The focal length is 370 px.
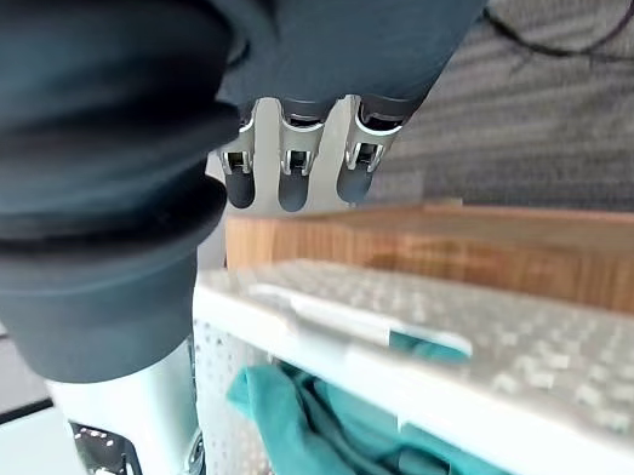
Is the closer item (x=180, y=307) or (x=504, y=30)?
(x=180, y=307)

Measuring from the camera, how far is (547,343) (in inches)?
5.71

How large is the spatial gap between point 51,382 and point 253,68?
68 millimetres

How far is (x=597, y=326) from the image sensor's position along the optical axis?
0.163m

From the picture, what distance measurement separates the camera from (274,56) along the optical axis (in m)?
0.064

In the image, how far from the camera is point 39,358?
0.059 m

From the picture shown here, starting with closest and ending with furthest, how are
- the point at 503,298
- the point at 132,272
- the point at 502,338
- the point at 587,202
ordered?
1. the point at 132,272
2. the point at 502,338
3. the point at 503,298
4. the point at 587,202

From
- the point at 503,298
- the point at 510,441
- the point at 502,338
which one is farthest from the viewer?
the point at 503,298

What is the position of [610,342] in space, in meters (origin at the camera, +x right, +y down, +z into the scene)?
(0.111, 0.040, 0.148)

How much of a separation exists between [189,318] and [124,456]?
0.032 m

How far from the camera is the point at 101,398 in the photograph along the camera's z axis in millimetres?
66

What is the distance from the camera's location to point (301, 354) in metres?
0.149

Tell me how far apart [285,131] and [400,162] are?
1.990ft

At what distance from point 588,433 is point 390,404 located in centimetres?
4.9

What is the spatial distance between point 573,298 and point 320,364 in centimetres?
14.3

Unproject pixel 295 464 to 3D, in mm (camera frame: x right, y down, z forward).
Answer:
(-12, 127, 200)

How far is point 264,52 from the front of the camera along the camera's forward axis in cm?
6.1

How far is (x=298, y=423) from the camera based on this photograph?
0.704 feet

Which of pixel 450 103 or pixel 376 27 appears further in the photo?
pixel 450 103

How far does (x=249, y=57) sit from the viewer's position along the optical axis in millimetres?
61

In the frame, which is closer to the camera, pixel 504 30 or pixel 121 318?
pixel 121 318

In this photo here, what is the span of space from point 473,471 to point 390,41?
171mm

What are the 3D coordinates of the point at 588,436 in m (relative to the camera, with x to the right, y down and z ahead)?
(0.064, 0.047, 0.090)
